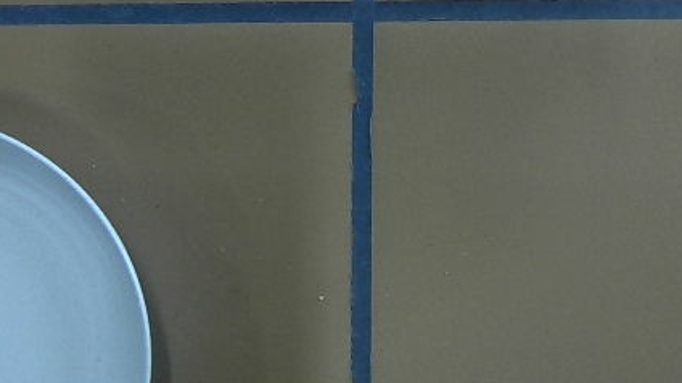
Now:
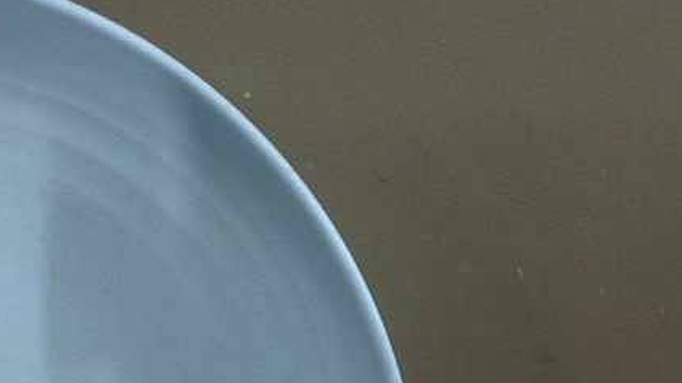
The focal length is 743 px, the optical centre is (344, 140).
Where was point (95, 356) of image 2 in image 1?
[24, 288]
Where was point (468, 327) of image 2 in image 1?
[198, 275]
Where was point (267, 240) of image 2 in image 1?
[95, 234]
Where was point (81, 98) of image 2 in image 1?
[14, 170]
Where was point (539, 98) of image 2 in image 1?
[229, 167]
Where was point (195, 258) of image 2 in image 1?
[67, 242]
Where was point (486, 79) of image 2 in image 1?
[204, 158]
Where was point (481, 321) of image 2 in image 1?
[204, 272]
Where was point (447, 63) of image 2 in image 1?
[186, 150]
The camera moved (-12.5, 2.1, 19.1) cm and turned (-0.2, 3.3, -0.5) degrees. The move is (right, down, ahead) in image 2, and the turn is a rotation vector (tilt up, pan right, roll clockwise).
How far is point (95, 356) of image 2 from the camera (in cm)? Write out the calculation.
Match in image 1: (24, 288)
Lens distortion: small
With the camera's turn undone = (24, 288) rotated by (0.2, -3.3, 0.5) degrees = (-29, 286)
Parallax in x = -29 − 95 = -124 px
Pixels from centre = -29 − 344 = -373 px
Depth = (focal length × move right − pixels from centre × move ahead) / parallax = (743 × (-12.5) − (-373) × 19.1) / (-124) = (-9287.5 − (-7124.3)) / (-124) = -2163.2 / (-124) = 17.4 cm
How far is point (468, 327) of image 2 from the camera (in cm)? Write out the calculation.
Match in image 1: (198, 275)
Lens distortion: small
With the camera's turn undone = (198, 275) rotated by (0.2, -3.3, 0.5) degrees = (152, 273)
Parallax in x = 152 − 468 = -316 px
Pixels from centre = 152 − 344 = -192 px
Depth = (focal length × move right − pixels from centre × move ahead) / parallax = (743 × (-12.5) − (-192) × 19.1) / (-316) = (-9287.5 − (-3667.2)) / (-316) = -5620.3 / (-316) = 17.8 cm
